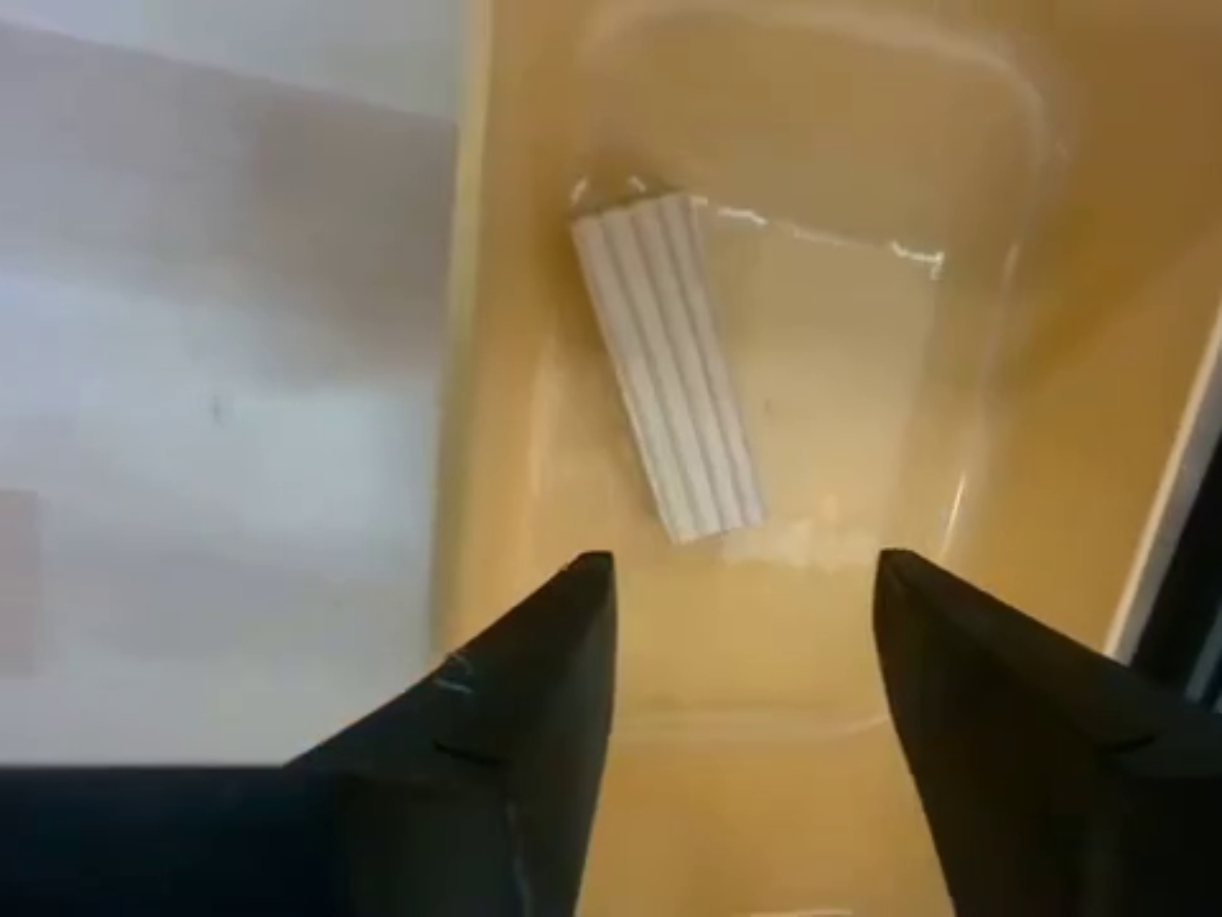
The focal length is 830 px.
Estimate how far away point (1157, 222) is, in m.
0.170
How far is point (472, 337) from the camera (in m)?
0.099
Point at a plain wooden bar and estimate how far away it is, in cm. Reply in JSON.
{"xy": [668, 375], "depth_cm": 17.2}
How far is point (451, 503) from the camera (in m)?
0.108
